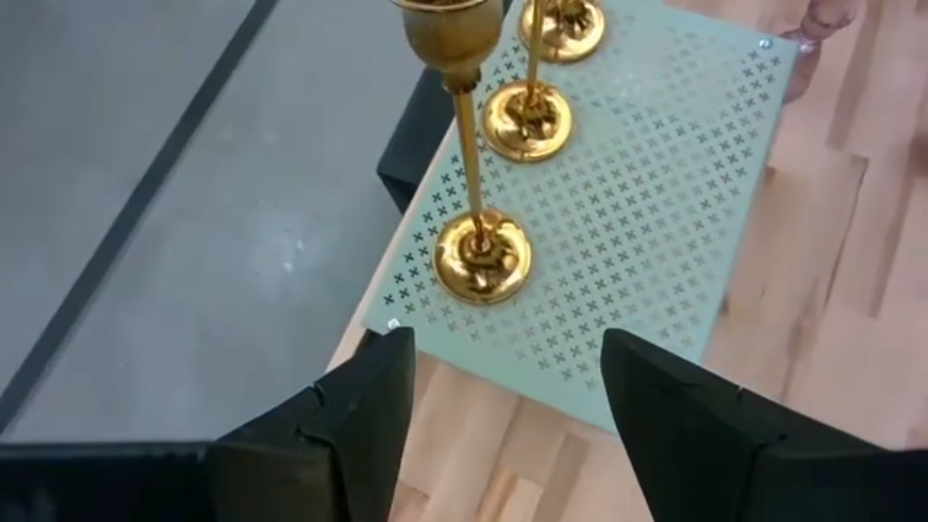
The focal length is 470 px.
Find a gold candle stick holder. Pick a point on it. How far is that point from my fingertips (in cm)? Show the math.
Where the fingertips would meet: pixel (511, 347), depth: about 11.0 cm
Gold candle stick holder: pixel (527, 109), depth: about 33.5 cm
Forward = object depth - fingertip depth = 33.5 - 11.0 = 22.5 cm
Right of the fingertips: about 3.2 cm
Down from the fingertips: about -13.1 cm
Distance = sqrt(forward^2 + right^2 + down^2) = sqrt(22.5^2 + 3.2^2 + (-13.1)^2) = 26.2 cm
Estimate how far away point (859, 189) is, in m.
0.456
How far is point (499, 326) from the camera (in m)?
0.314
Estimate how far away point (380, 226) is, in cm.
135.9
